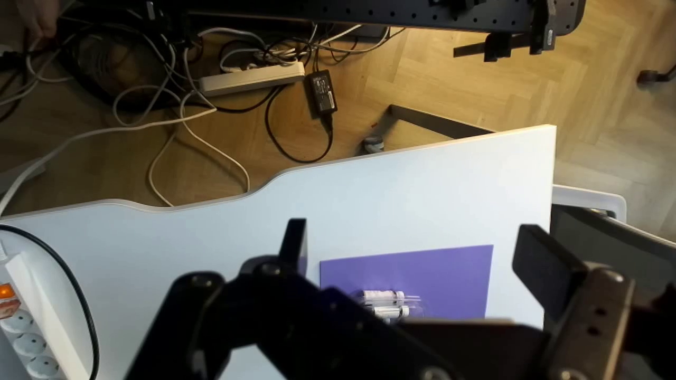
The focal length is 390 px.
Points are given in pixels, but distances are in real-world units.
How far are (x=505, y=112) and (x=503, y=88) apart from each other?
90mm

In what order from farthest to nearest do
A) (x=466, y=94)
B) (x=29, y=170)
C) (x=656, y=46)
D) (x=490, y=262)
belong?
(x=656, y=46) → (x=466, y=94) → (x=29, y=170) → (x=490, y=262)

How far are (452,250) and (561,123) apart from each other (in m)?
1.175

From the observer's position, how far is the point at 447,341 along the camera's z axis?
0.294 ft

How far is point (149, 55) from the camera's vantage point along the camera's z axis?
1.156 meters

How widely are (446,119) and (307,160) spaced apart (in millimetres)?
514

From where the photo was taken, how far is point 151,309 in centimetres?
61.7

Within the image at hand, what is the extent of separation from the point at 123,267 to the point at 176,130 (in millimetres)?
754

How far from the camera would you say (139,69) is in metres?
1.162

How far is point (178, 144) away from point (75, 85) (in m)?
0.325

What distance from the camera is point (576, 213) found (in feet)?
2.929

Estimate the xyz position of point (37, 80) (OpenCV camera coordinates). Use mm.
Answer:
(-876, -323, 1122)

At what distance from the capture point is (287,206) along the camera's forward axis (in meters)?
0.612

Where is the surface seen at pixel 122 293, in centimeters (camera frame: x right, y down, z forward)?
(-33.7, 15.7, 59.9)

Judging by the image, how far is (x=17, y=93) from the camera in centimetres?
112.1

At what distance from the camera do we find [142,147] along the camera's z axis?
1.238 meters

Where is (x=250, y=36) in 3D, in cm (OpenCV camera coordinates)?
(-27.3, -47.4, 117.7)

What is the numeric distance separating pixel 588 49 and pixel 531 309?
47.73 inches

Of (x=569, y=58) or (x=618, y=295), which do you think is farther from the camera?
(x=569, y=58)

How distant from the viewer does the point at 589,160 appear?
5.422ft

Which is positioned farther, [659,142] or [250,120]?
[659,142]

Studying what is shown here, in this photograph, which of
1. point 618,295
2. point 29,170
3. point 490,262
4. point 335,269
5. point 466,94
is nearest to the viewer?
point 618,295
